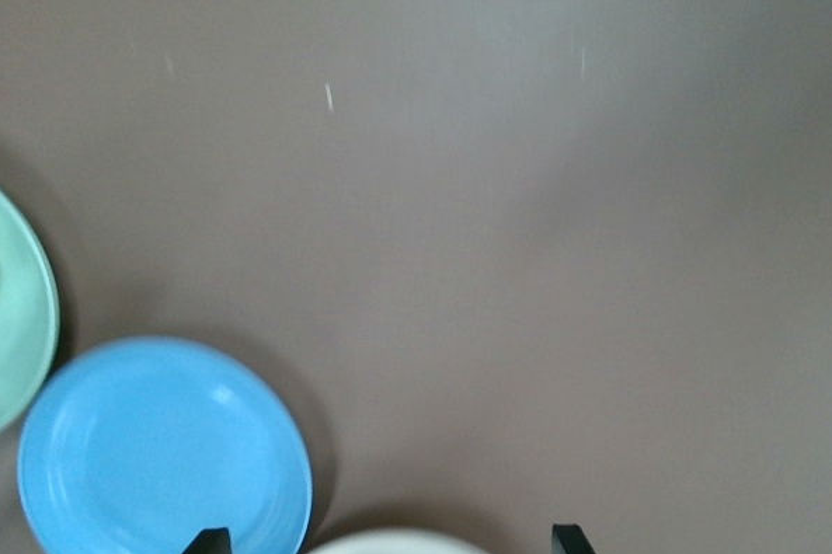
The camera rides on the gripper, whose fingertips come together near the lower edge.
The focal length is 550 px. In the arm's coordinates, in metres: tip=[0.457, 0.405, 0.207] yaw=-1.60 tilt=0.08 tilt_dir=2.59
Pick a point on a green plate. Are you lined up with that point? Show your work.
Green plate: at (18, 309)
Spot straight below the gripper: (421, 371)
Gap right in the image ≈ -0.258 m
Gap up in the image ≈ 0.047 m
Image right, in the arm's axes = (cos(yaw), sin(yaw)) = (cos(-1.60), sin(-1.60)) = (-0.029, -1.000)
Image up, in the arm's axes = (-sin(yaw), cos(yaw)) = (1.000, -0.029)
Move = gap right × image right + gap up × image up = -0.258 × (-0.029, -1.000) + 0.047 × (1.000, -0.029) = (0.054, 0.257) m
New position = tip + move = (0.457, 0.405) + (0.054, 0.257) = (0.511, 0.662) m
Length of the move = √(0.054² + 0.257²) = 0.263 m
Lined up (within 0.02 m)? 0.263 ≥ 0.02, so no
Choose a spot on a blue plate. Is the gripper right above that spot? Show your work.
Blue plate: at (155, 442)
Spot straight below the gripper: (421, 371)
Gap right in the image ≈ -0.179 m
Gap up in the image ≈ -0.043 m
Image right, in the arm's axes = (cos(yaw), sin(yaw)) = (cos(-1.60), sin(-1.60)) = (-0.029, -1.000)
Image up, in the arm's axes = (-sin(yaw), cos(yaw)) = (1.000, -0.029)
Move = gap right × image right + gap up × image up = -0.179 × (-0.029, -1.000) + (-0.043) × (1.000, -0.029) = (-0.038, 0.180) m
New position = tip + move = (0.457, 0.405) + (-0.038, 0.180) = (0.419, 0.585) m
Length of the move = √((-0.038)² + 0.180²) = 0.184 m
Lined up (within 0.02 m)? 0.184 ≥ 0.02, so no
